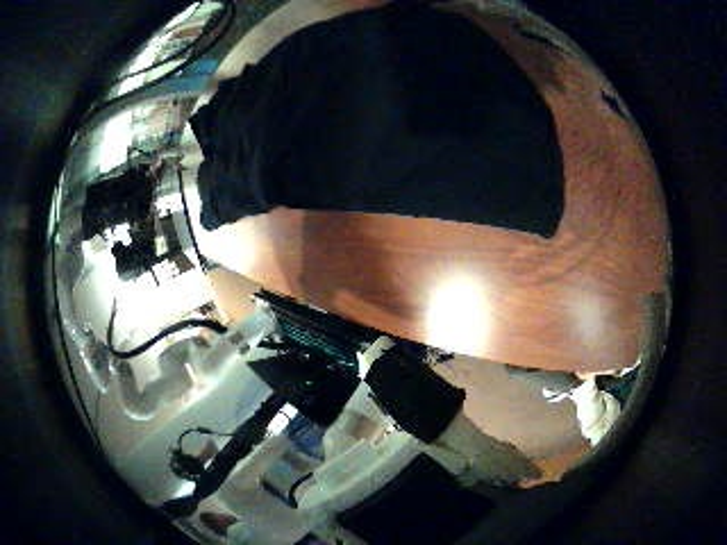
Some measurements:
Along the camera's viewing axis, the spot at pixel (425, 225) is 14.6 centimeters out.
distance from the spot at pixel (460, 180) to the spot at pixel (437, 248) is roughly 6.3 centimeters
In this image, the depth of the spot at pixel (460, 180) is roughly 11.1 centimeters.
